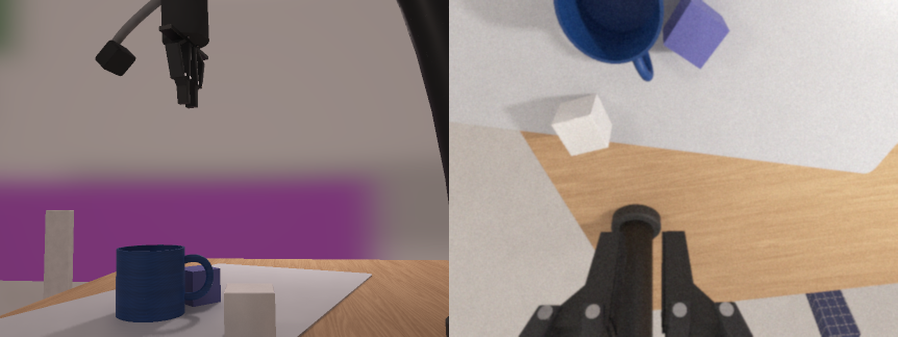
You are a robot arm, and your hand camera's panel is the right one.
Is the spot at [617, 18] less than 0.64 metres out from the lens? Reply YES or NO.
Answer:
YES
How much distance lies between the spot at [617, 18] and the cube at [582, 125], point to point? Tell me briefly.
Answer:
The estimated distance from the cube at [582, 125] to the spot at [617, 18] is 0.121 metres.
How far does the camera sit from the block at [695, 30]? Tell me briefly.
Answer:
The camera sees the block at [695, 30] at a depth of 0.286 metres.
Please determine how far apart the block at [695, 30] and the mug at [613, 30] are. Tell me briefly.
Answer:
Measured point to point, the block at [695, 30] and the mug at [613, 30] are 0.093 metres apart.
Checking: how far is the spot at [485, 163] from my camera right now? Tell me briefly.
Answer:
The distance from the camera to the spot at [485, 163] is 1.498 metres.
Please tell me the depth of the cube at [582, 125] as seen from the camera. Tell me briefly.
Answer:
From the viewpoint of this photo, the cube at [582, 125] is 0.348 metres away.
